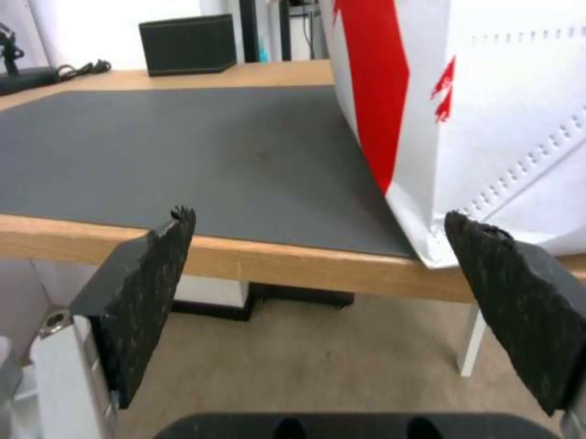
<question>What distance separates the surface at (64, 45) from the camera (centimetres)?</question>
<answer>90.2 cm</answer>
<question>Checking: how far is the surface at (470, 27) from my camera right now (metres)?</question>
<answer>0.154 m</answer>
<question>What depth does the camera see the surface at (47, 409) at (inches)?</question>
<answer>2.3 in</answer>
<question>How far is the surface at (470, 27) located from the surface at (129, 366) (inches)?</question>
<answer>7.4 in</answer>
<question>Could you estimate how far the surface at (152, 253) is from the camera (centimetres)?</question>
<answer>9.2 cm</answer>
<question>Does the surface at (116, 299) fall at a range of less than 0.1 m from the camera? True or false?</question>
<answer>True</answer>
